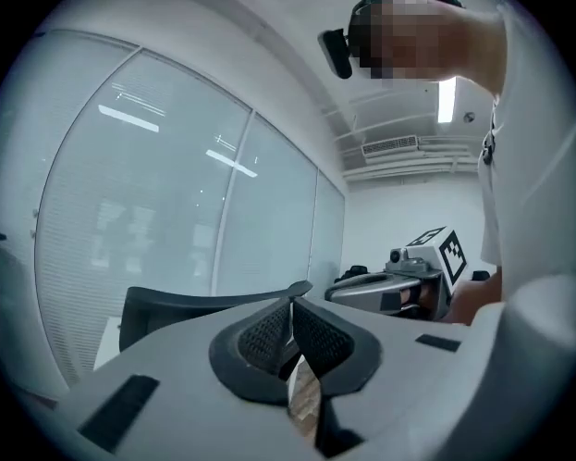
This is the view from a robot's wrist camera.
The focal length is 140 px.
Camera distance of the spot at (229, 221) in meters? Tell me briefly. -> I'd say 0.830 m.
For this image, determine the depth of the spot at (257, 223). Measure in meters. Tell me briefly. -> I'd say 0.979 m.
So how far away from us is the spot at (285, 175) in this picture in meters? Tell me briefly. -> I'd say 1.166 m.
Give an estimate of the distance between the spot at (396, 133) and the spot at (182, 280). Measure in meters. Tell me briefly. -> Around 2.909 m.
